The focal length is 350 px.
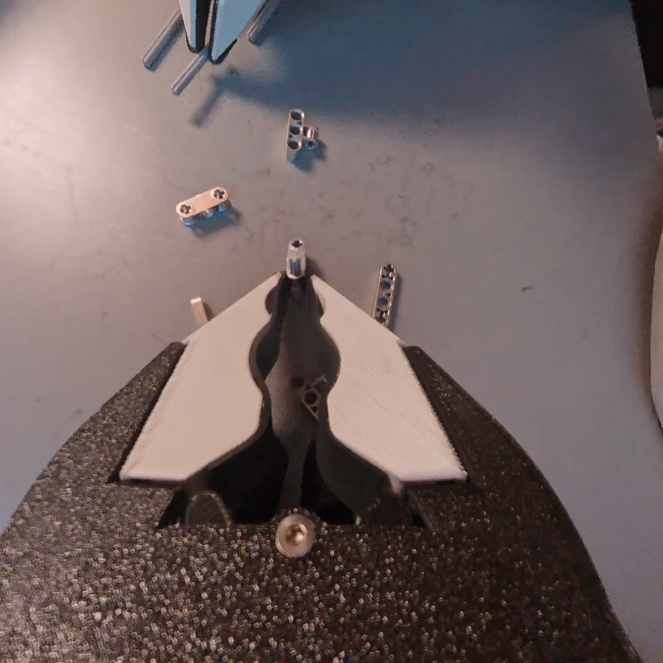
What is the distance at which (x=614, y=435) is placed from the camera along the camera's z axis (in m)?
0.172

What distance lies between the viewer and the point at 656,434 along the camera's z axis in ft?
0.578

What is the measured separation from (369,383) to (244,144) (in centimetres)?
13.8

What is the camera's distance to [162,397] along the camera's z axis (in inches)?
3.05

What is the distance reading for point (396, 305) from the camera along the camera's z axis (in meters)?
0.162

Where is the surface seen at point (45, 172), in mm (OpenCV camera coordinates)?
(-127, -70, 139)

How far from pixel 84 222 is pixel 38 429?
0.086 metres

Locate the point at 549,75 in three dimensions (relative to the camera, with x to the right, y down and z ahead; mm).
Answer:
(125, -150, 207)

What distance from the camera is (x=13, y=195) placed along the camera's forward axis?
13.4 cm

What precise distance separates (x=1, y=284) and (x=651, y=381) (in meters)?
0.286

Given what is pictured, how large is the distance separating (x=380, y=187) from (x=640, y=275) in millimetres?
141

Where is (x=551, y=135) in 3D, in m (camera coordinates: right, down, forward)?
(0.120, -0.110, 0.199)

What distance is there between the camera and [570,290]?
18.2cm

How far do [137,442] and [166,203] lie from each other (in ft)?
0.393

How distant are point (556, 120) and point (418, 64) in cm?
8.3

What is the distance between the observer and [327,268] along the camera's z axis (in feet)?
0.521

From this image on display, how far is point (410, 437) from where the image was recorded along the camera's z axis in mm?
74

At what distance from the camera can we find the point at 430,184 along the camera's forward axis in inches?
7.00
